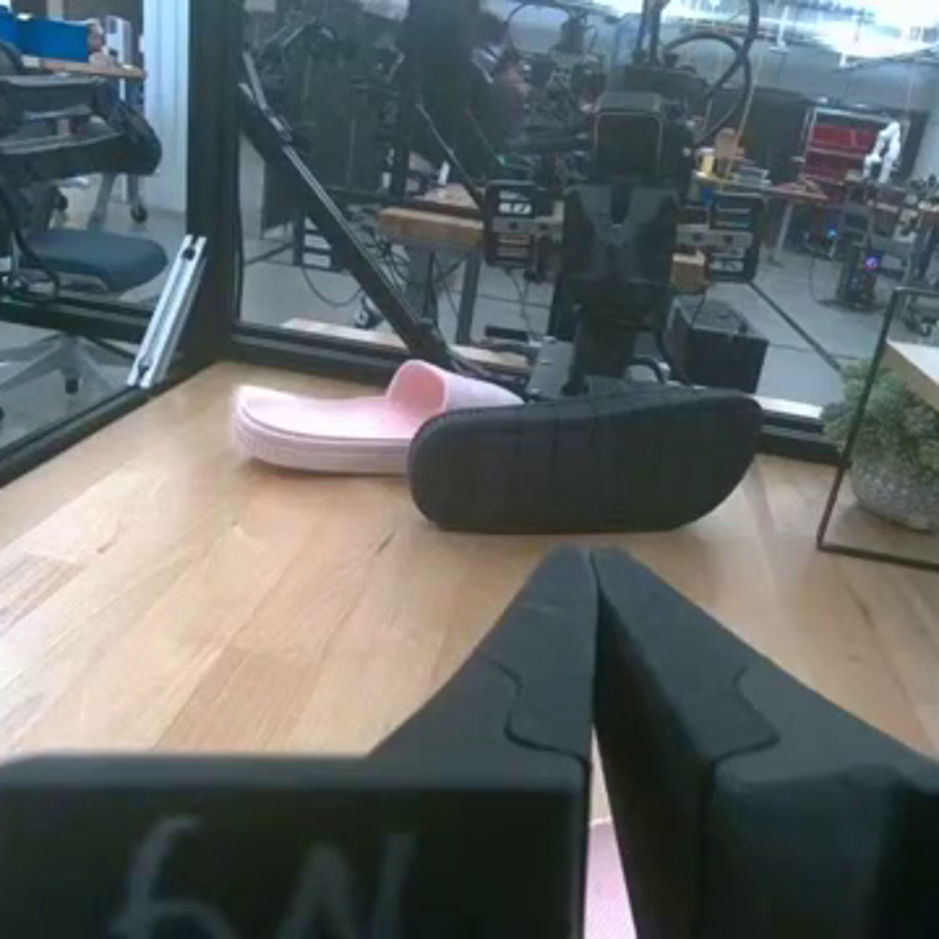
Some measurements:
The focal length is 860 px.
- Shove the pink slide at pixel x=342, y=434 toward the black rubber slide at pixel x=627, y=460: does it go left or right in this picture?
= right
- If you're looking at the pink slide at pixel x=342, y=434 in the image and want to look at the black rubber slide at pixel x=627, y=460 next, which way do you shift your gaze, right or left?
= right
